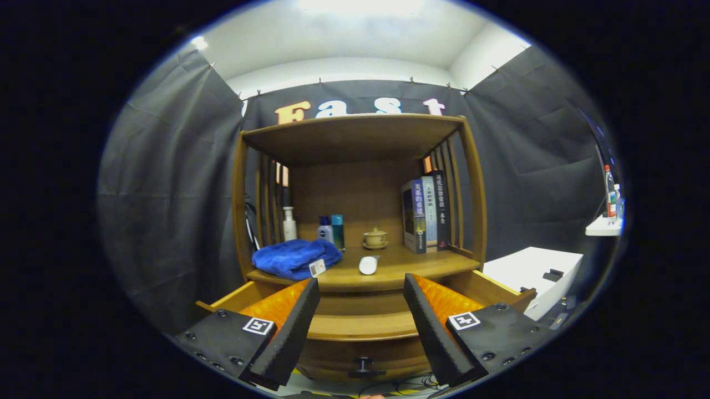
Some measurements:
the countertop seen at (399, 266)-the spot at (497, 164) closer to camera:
the countertop seen at (399, 266)
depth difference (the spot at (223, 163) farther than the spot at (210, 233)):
6.1 inches
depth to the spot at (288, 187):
27.7 inches
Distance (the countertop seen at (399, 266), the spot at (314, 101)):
54.5 inches
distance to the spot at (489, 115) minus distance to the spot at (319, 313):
31.3 inches
